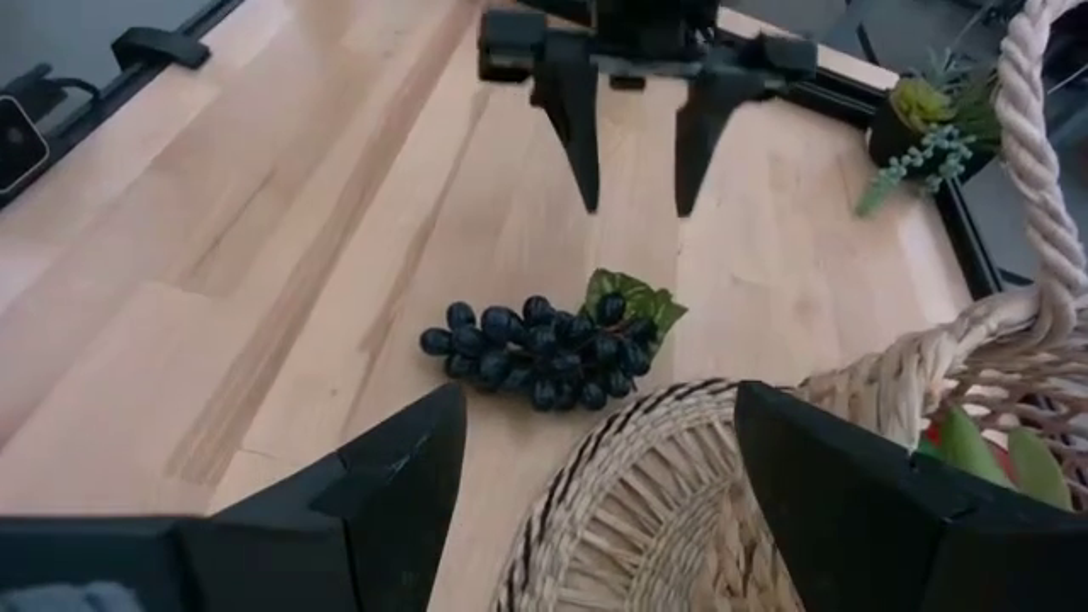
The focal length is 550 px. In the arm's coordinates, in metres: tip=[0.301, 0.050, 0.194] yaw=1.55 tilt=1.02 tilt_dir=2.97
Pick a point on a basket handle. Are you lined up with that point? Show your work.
Basket handle: at (1017, 107)
Spot straight below the gripper: (468, 589)
Gap right in the picture ≈ 0.132 m
Gap up in the picture ≈ 0.101 m
Picture right, in the arm's axes = (cos(yaw), sin(yaw)) = (cos(1.55), sin(1.55)) = (0.021, 1.000)
Picture up, in the arm's axes = (-sin(yaw), cos(yaw)) = (-1.000, 0.021)
Move = gap right * picture right + gap up * picture up = 0.132 * (0.021, 1.000) + 0.101 * (-1.000, 0.021) = (-0.098, 0.134) m
Goal = tip + move = (0.301, 0.050) + (-0.098, 0.134) = (0.203, 0.184) m
Length of the move = sqrt((-0.098)^2 + 0.134^2) = 0.166 m
Lined up (within 0.02 m)? 0.166 >= 0.02, so no
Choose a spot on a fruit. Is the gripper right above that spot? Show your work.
Fruit: at (436, 339)
Spot straight below the gripper: (468, 589)
Gap right in the picture ≈ -0.033 m
Gap up in the picture ≈ 0.124 m
Picture right, in the arm's axes = (cos(yaw), sin(yaw)) = (cos(1.55), sin(1.55)) = (0.021, 1.000)
Picture up, in the arm's axes = (-sin(yaw), cos(yaw)) = (-1.000, 0.021)
Move = gap right * picture right + gap up * picture up = -0.033 * (0.021, 1.000) + 0.124 * (-1.000, 0.021) = (-0.125, -0.030) m
Goal = tip + move = (0.301, 0.050) + (-0.125, -0.030) = (0.176, 0.020) m
Length of the move = sqrt((-0.125)^2 + (-0.030)^2) = 0.129 m
Lined up (within 0.02 m)? 0.129 >= 0.02, so no
